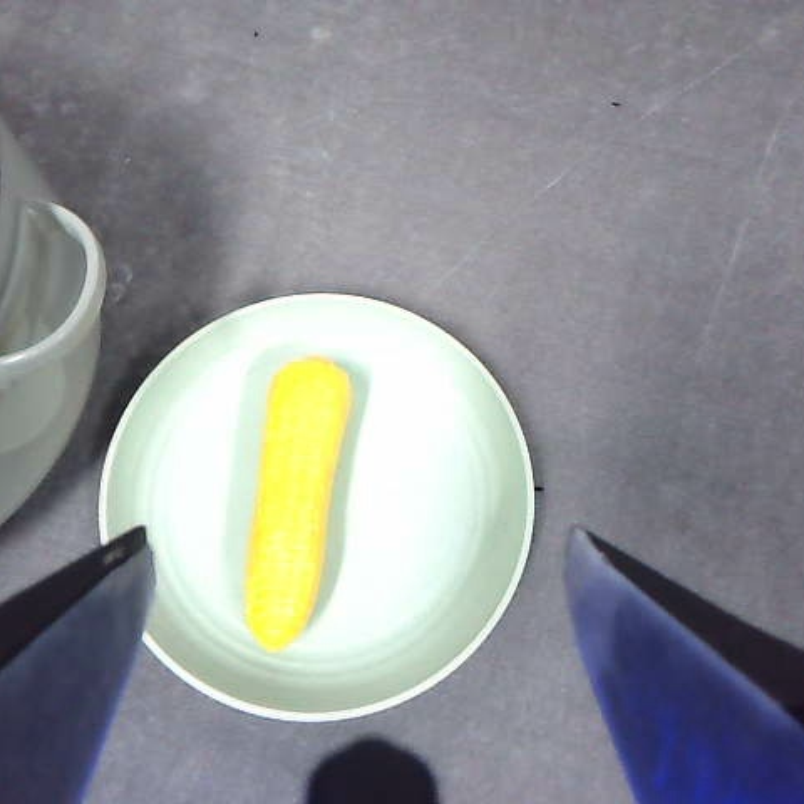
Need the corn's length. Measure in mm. close to 135 millimetres
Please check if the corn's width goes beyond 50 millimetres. no
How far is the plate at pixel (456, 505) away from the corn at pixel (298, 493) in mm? Around 83 millimetres, point to point.
